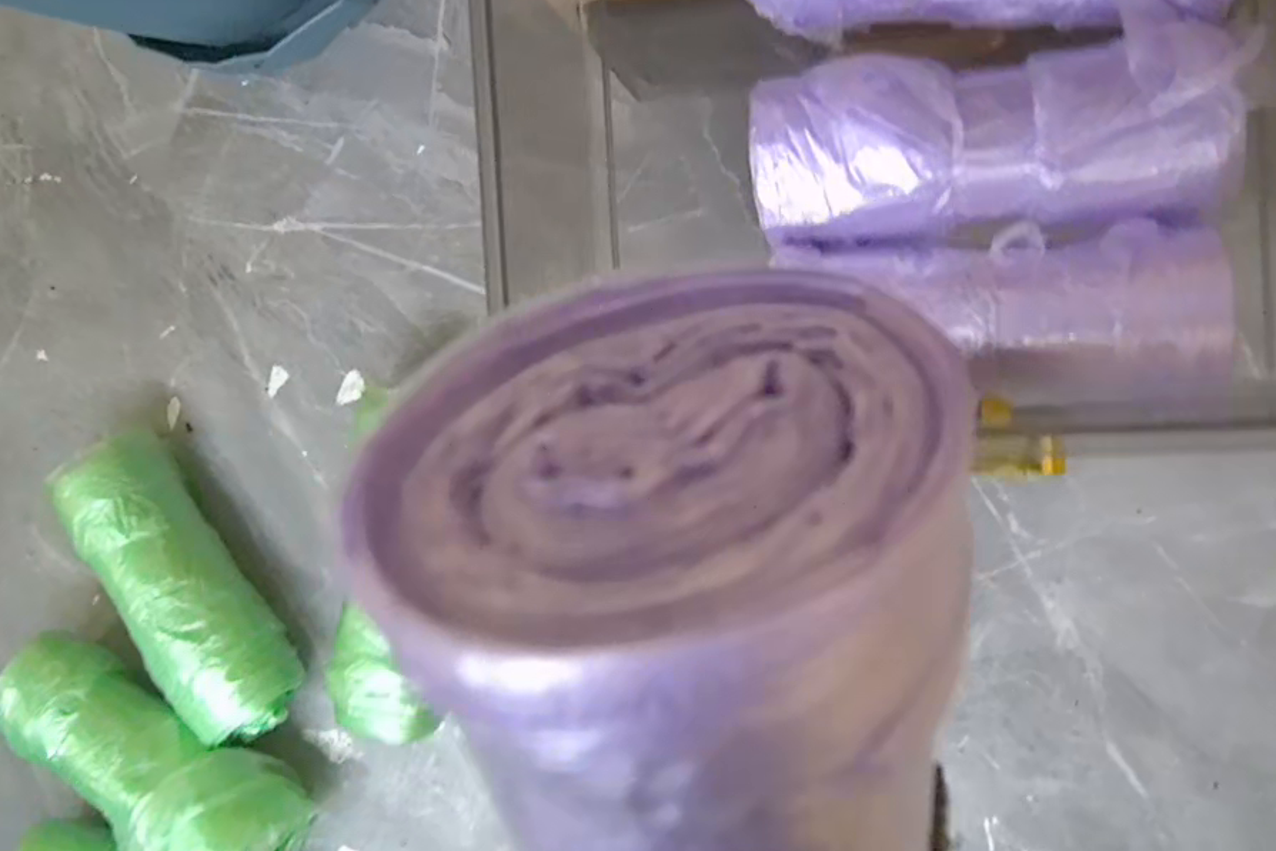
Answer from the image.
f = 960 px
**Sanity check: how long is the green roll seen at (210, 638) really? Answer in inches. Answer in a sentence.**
In the real world, the longest dimension of the green roll seen at (210, 638) is about 4.3 inches.

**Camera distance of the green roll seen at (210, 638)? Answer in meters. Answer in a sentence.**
The green roll seen at (210, 638) appears at a camera distance of 0.326 meters.

